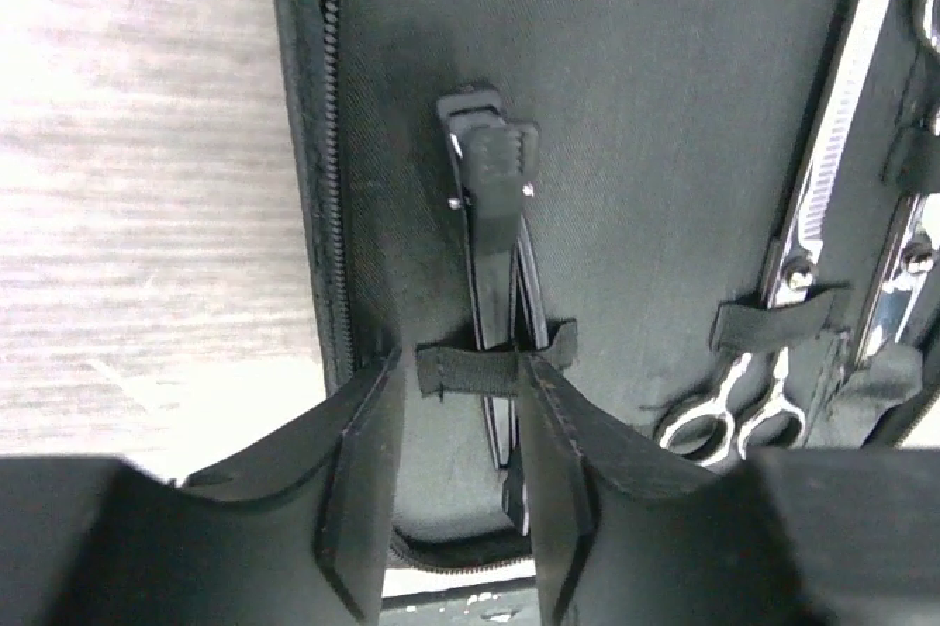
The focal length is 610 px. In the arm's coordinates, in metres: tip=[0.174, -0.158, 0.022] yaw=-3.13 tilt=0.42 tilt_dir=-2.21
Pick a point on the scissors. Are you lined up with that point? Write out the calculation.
Scissors: at (923, 214)
Going straight down, the gripper lands at: (453, 354)
Error right in the picture ≈ 0.127 m
Error up in the picture ≈ 0.029 m
Picture right, in the arm's axes = (cos(yaw), sin(yaw)) = (cos(-3.13), sin(-3.13)) = (-1.000, -0.012)
Picture up, in the arm's axes = (-sin(yaw), cos(yaw)) = (0.012, -1.000)
Move = error right × picture right + error up × picture up = 0.127 × (-1.000, -0.012) + 0.029 × (0.012, -1.000) = (-0.127, -0.031) m
New position = tip + move = (0.174, -0.158) + (-0.127, -0.031) = (0.047, -0.189) m
Length of the move = √((-0.127)² + (-0.031)²) = 0.131 m
Lined up (within 0.02 m)? 0.131 ≥ 0.02, so no
